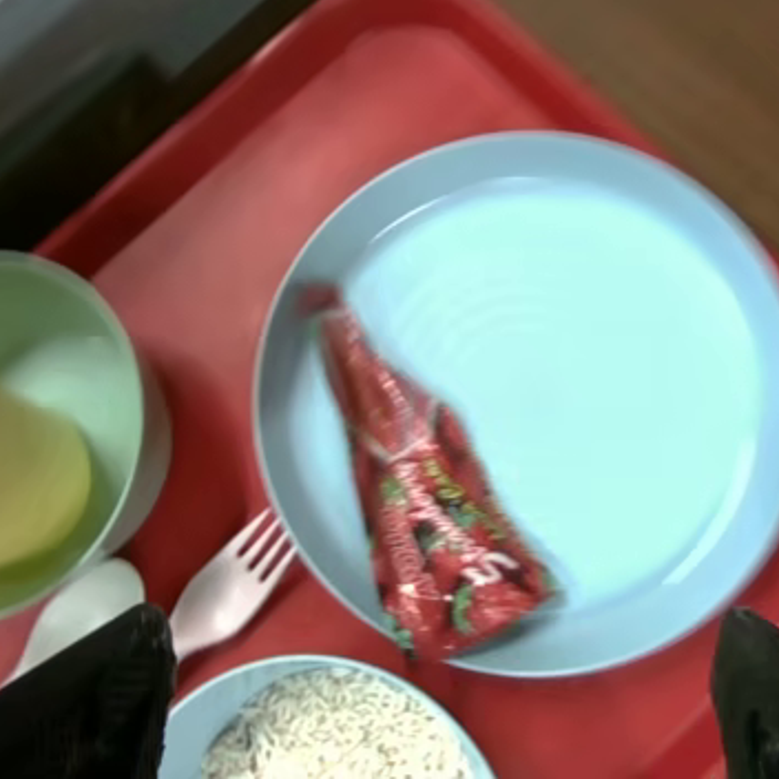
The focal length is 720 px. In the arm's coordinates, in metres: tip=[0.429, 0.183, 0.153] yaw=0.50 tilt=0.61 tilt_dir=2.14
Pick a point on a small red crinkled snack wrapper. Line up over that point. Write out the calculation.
Small red crinkled snack wrapper: pixel (461, 580)
Spot straight below the gripper: (463, 565)
Error right in the image: about -0.001 m
Error up in the image: about -0.005 m
Image right, in the arm's axes = (cos(yaw), sin(yaw)) = (cos(0.50), sin(0.50)) = (0.878, 0.479)
Image up, in the arm's axes = (-sin(yaw), cos(yaw)) = (-0.479, 0.878)
Move = error right * image right + error up * image up = -0.001 * (0.878, 0.479) + (-0.005) * (-0.479, 0.878) = (0.002, -0.005) m
New position = tip + move = (0.429, 0.183) + (0.002, -0.005) = (0.431, 0.178) m
Distance to move = sqrt(0.002^2 + (-0.005)^2) = 0.005 m
Lined up to begin with (within 0.02 m)? 0.005 < 0.02, so yes
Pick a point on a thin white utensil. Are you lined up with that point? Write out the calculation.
Thin white utensil: pixel (231, 587)
Spot straight below the gripper: (463, 565)
Error right in the image: about -0.082 m
Error up in the image: about -0.011 m
Image right, in the arm's axes = (cos(yaw), sin(yaw)) = (cos(0.50), sin(0.50)) = (0.878, 0.479)
Image up, in the arm's axes = (-sin(yaw), cos(yaw)) = (-0.479, 0.878)
Move = error right * image right + error up * image up = -0.082 * (0.878, 0.479) + (-0.011) * (-0.479, 0.878) = (-0.067, -0.049) m
New position = tip + move = (0.429, 0.183) + (-0.067, -0.049) = (0.362, 0.134) m
Distance to move = sqrt((-0.067)^2 + (-0.049)^2) = 0.083 m
Lined up (within 0.02 m)? 0.083 >= 0.02, so no
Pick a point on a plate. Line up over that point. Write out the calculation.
Plate: pixel (561, 282)
Spot straight below the gripper: (463, 565)
Error right in the image: about 0.035 m
Error up in the image: about 0.101 m
Image right, in the arm's axes = (cos(yaw), sin(yaw)) = (cos(0.50), sin(0.50)) = (0.878, 0.479)
Image up, in the arm's axes = (-sin(yaw), cos(yaw)) = (-0.479, 0.878)
Move = error right * image right + error up * image up = 0.035 * (0.878, 0.479) + 0.101 * (-0.479, 0.878) = (-0.018, 0.105) m
New position = tip + move = (0.429, 0.183) + (-0.018, 0.105) = (0.411, 0.288) m
Distance to move = sqrt((-0.018)^2 + 0.105^2) = 0.107 m
Lined up to begin with (within 0.02 m)? 0.107 >= 0.02, so no
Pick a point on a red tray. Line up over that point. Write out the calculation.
Red tray: pixel (401, 71)
Spot straight below the gripper: (463, 565)
Error right in the image: about -0.027 m
Error up in the image: about 0.191 m
Image right, in the arm's axes = (cos(yaw), sin(yaw)) = (cos(0.50), sin(0.50)) = (0.878, 0.479)
Image up, in the arm's axes = (-sin(yaw), cos(yaw)) = (-0.479, 0.878)
Move = error right * image right + error up * image up = -0.027 * (0.878, 0.479) + 0.191 * (-0.479, 0.878) = (-0.115, 0.155) m
New position = tip + move = (0.429, 0.183) + (-0.115, 0.155) = (0.314, 0.338) m
Distance to move = sqrt((-0.115)^2 + 0.155^2) = 0.193 m
Lined up to begin with (within 0.02 m)? 0.193 >= 0.02, so no
